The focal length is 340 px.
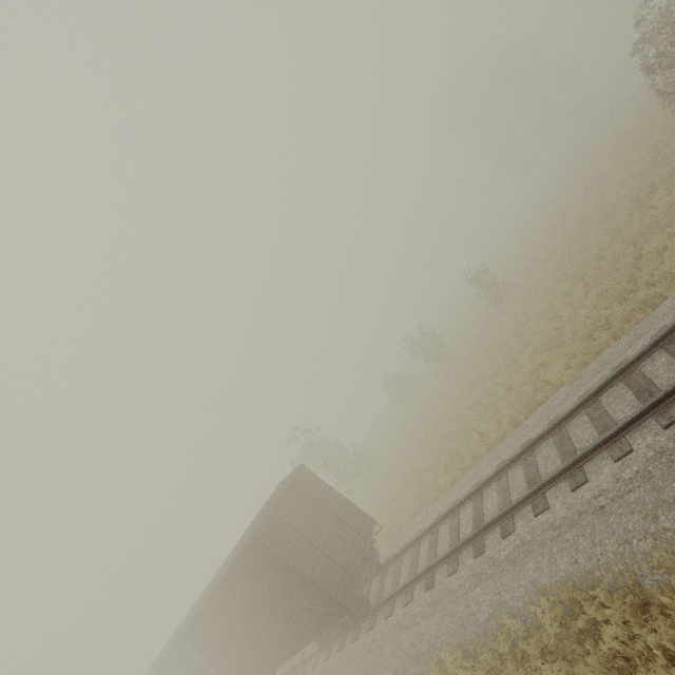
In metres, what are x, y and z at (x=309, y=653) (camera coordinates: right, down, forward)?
(-1.10, 12.47, 13.32)

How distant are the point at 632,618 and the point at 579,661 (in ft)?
3.96

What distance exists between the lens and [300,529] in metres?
11.3

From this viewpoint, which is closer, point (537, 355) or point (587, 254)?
point (537, 355)

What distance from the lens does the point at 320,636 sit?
11977 millimetres

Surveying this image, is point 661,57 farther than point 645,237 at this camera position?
Yes

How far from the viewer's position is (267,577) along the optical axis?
35.8ft

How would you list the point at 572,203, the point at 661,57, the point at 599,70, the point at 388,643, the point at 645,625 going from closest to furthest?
1. the point at 645,625
2. the point at 388,643
3. the point at 661,57
4. the point at 572,203
5. the point at 599,70

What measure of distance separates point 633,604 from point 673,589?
596mm

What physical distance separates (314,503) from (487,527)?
613 centimetres

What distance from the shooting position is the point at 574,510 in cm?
675

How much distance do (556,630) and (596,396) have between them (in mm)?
4958

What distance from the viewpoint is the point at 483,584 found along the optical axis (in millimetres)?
7848

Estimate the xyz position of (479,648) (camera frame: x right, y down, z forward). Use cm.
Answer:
(297, 650, 706)

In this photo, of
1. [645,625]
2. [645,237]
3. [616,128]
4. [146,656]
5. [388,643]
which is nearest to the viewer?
[645,625]

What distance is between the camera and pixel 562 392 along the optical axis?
32.4 ft

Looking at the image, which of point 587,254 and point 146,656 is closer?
point 587,254

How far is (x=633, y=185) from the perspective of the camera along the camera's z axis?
15.1 metres

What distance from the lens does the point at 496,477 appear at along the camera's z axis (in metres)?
9.70

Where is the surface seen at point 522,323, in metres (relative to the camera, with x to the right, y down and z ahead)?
(9.45, -0.73, 17.23)

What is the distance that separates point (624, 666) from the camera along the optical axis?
5.03 m
